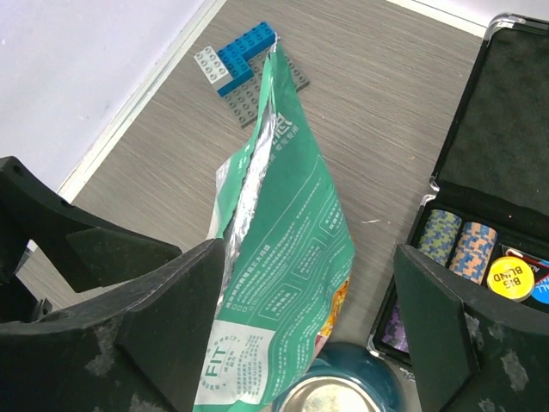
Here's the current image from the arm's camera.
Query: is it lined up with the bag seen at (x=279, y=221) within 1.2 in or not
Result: No
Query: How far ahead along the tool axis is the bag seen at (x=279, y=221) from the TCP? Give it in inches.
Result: About 2.4 in
